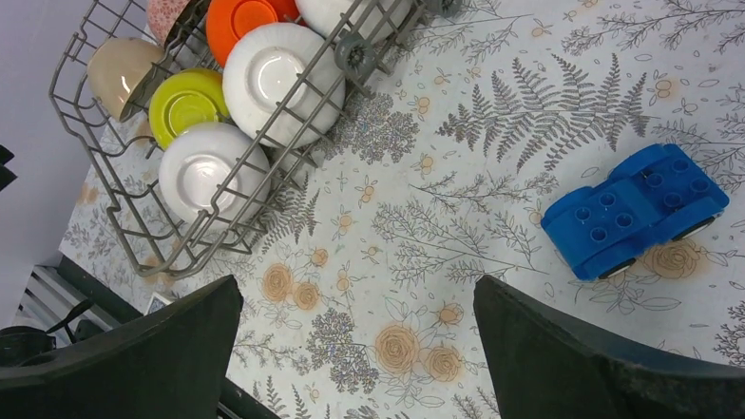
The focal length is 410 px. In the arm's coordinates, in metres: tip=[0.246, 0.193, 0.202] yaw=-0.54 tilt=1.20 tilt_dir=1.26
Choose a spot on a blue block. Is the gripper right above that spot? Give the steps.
Blue block: at (658, 199)
Where the gripper would land: (490, 314)
Gap right in the picture ≈ 0.115 m
Gap up in the picture ≈ 0.065 m
Picture right, in the arm's axes = (cos(yaw), sin(yaw)) = (cos(-0.54), sin(-0.54)) = (0.858, -0.514)
Picture up, in the arm's axes = (-sin(yaw), cos(yaw)) = (0.514, 0.858)
Move = gap right × picture right + gap up × picture up = 0.115 × (0.858, -0.514) + 0.065 × (0.514, 0.858) = (0.132, -0.003) m
Goal = tip + move = (0.246, 0.193) + (0.132, -0.003) = (0.378, 0.190) m
Length of the move = √(0.132² + (-0.003)²) = 0.132 m
Lined up (within 0.02 m)? 0.132 ≥ 0.02, so no
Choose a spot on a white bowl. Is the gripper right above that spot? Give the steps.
White bowl: at (275, 51)
Where the gripper would land: (490, 314)
Gap right in the picture ≈ -0.136 m
Gap up in the picture ≈ 0.218 m
Picture right, in the arm's axes = (cos(yaw), sin(yaw)) = (cos(-0.54), sin(-0.54)) = (0.858, -0.514)
Picture up, in the arm's axes = (-sin(yaw), cos(yaw)) = (0.514, 0.858)
Move = gap right × picture right + gap up × picture up = -0.136 × (0.858, -0.514) + 0.218 × (0.514, 0.858) = (-0.005, 0.257) m
Goal = tip + move = (0.246, 0.193) + (-0.005, 0.257) = (0.241, 0.450) m
Length of the move = √((-0.005)² + 0.257²) = 0.257 m
Lined up (within 0.02 m)? 0.257 ≥ 0.02, so no
